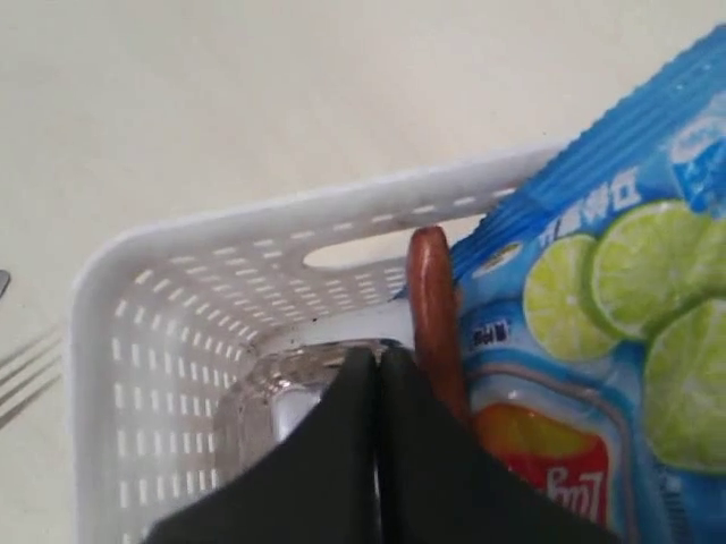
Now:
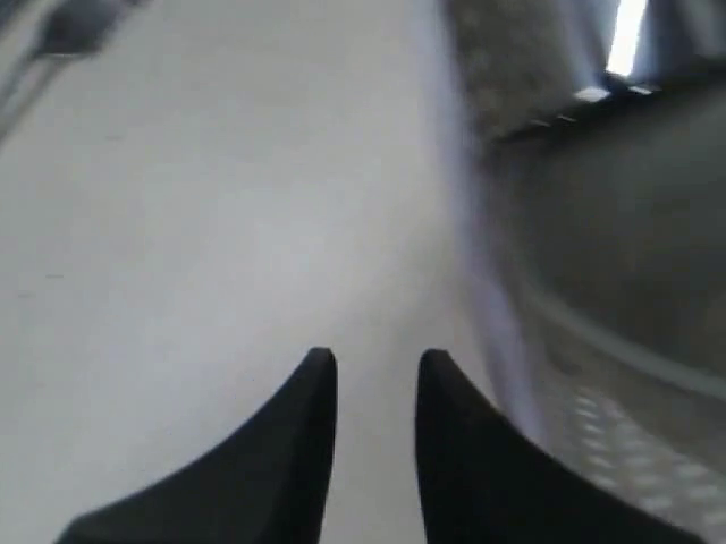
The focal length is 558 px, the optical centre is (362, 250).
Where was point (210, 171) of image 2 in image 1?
out of view
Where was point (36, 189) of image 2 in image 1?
out of view
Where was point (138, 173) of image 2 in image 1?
out of view
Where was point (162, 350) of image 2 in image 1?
out of view
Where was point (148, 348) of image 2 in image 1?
out of view
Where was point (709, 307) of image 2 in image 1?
out of view
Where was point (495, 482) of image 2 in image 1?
on the gripper
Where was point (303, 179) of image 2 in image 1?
out of view
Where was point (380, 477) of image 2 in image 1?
out of view
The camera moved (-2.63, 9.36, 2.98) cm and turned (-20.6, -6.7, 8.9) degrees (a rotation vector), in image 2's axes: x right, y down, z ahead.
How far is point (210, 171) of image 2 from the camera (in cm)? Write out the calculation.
In image 1: out of view, so can't triangulate
Depth by eye ≈ 19.7 cm
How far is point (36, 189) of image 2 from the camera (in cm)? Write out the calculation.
In image 1: out of view, so can't triangulate
Depth by eye ≈ 21.4 cm
